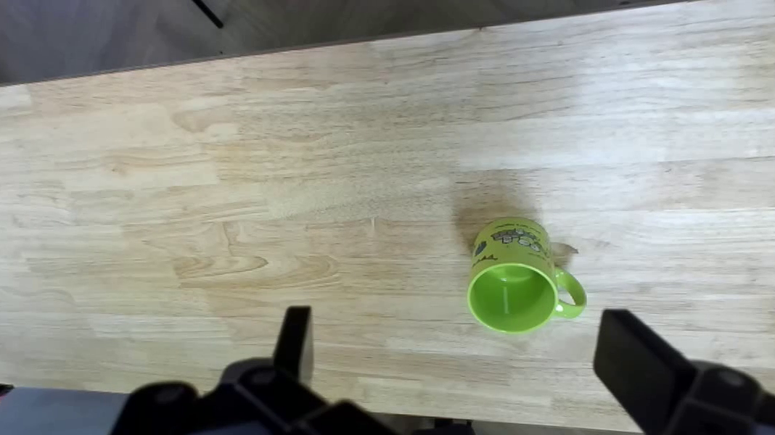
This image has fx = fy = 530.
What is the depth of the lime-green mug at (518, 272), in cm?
55.3
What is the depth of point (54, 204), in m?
0.722
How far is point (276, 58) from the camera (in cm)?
54.2
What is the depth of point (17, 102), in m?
0.647
